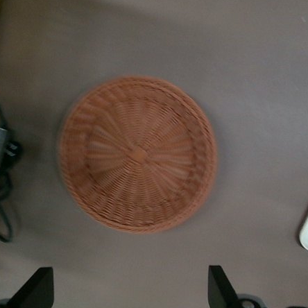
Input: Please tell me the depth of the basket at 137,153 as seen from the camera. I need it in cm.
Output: 53.8 cm
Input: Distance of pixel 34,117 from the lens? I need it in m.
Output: 0.565 m
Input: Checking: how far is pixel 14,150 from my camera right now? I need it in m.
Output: 0.551 m
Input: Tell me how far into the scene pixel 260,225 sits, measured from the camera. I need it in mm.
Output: 547 mm
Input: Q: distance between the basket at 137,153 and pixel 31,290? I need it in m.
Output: 0.426 m
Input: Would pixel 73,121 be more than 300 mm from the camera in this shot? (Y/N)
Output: Y
